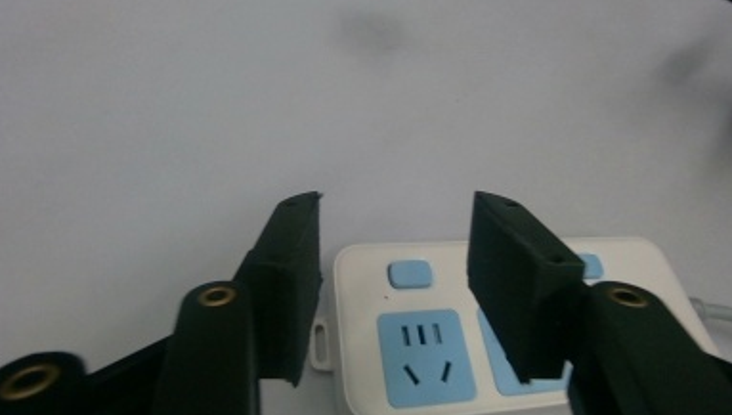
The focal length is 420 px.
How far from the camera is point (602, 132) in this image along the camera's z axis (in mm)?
294

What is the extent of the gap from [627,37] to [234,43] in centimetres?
33.9

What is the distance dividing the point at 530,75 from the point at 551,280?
281 millimetres

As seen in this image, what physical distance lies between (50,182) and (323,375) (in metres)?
0.16

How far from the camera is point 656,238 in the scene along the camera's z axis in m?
0.25

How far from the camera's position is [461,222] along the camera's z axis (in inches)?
9.14

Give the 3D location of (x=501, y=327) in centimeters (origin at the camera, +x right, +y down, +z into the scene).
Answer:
(2.9, 2.5, 8.8)

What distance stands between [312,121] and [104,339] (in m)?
0.15

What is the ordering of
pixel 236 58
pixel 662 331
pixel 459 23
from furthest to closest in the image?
pixel 459 23 → pixel 236 58 → pixel 662 331

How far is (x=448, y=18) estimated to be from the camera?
334 mm

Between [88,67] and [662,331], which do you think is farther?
[88,67]

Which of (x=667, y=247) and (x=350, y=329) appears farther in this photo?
(x=667, y=247)

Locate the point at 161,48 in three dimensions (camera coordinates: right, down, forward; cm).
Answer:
(-13.1, -10.2, 26.0)

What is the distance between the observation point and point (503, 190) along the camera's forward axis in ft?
0.82

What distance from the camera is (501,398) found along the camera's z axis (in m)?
0.16

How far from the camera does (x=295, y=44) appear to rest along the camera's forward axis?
0.933 ft

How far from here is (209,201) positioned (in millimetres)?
211

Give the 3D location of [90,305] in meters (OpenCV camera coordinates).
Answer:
(-0.118, 0.042, 0.176)

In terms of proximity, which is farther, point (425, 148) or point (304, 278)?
point (425, 148)

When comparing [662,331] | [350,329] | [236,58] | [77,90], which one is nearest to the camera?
[662,331]

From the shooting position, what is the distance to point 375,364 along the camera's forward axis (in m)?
0.16

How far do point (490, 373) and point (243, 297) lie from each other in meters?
0.13

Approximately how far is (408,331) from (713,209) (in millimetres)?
243
